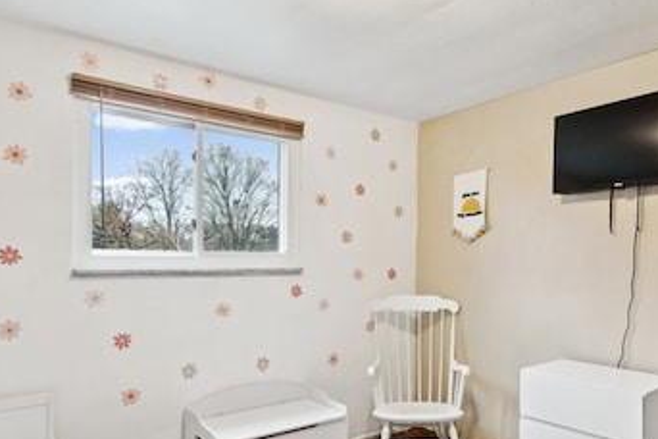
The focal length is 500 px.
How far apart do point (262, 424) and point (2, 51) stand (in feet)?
6.70

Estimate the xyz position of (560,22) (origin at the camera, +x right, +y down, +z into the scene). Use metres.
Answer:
(1.00, -0.84, 2.08)

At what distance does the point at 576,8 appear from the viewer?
196cm

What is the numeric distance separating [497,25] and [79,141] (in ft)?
6.51

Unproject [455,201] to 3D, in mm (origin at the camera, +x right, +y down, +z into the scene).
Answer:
(885, -119, 3372)

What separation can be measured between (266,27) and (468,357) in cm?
231

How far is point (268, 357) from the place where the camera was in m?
2.95

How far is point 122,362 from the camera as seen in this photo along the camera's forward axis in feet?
8.34

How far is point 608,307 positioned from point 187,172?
235cm

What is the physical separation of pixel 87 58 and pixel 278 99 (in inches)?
38.5

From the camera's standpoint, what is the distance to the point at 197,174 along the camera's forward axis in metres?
2.87

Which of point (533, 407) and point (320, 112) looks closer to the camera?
point (533, 407)

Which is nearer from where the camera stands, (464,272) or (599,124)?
(599,124)

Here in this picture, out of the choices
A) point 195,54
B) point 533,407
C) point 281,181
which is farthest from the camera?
point 281,181

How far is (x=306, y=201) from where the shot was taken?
318cm

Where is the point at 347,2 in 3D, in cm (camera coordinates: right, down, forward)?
(9, -86, 206)

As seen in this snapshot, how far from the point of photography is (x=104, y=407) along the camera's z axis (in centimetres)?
249

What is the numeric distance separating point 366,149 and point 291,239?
0.83 metres

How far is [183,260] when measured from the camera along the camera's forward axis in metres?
2.77

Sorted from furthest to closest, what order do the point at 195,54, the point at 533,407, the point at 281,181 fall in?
the point at 281,181
the point at 195,54
the point at 533,407

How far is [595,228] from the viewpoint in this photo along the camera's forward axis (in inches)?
98.2

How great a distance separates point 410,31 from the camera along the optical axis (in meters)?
2.28
